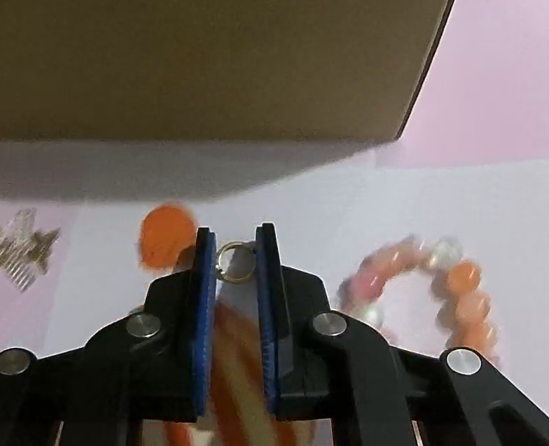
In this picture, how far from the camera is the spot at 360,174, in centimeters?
12.7

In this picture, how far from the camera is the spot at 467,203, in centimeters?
11.9

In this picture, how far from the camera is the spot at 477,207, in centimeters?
11.8

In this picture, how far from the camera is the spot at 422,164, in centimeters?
12.6

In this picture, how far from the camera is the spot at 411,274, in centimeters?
11.4

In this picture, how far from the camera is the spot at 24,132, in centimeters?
13.8

